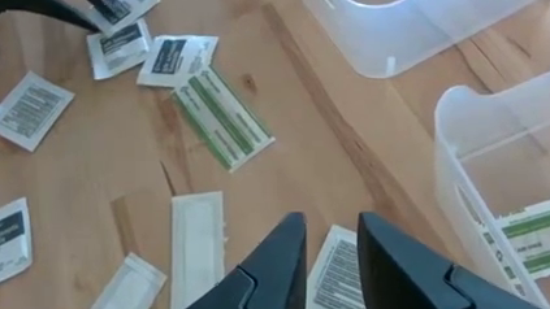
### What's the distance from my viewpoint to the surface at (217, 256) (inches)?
10.7 inches

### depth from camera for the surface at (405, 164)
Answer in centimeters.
27.3 centimeters

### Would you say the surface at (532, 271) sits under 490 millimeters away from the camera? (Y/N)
Y

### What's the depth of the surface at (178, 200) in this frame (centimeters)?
29.5 centimeters

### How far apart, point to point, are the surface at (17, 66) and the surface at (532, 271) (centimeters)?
42.9 centimeters

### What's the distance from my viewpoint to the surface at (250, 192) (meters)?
0.287 meters

